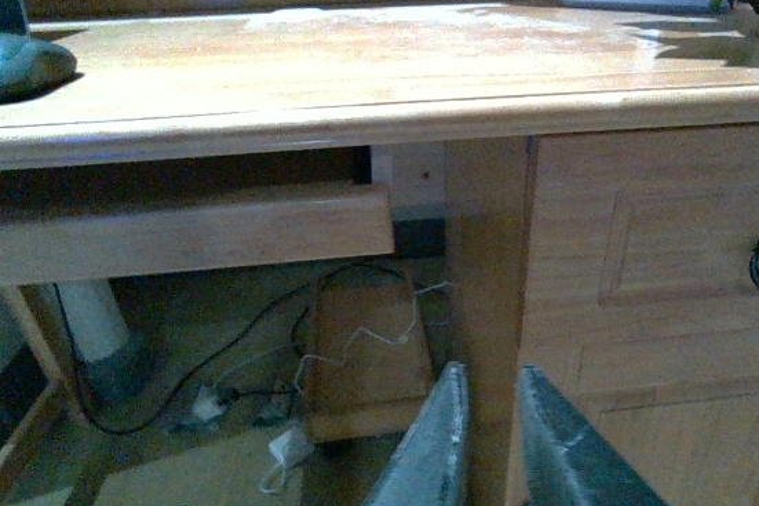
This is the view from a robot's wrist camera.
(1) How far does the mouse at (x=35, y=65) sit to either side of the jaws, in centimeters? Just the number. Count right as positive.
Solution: -29.5
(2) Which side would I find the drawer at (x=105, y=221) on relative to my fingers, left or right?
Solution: left
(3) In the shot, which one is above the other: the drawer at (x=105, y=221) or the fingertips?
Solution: the drawer at (x=105, y=221)
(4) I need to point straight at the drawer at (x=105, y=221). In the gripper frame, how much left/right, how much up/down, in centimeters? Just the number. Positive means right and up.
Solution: [-22.5, -8.3]
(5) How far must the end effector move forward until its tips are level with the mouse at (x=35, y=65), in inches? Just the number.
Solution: 12.7
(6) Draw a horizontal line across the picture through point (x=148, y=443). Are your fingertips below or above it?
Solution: above
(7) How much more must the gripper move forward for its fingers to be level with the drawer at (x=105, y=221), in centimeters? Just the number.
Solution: 23.9
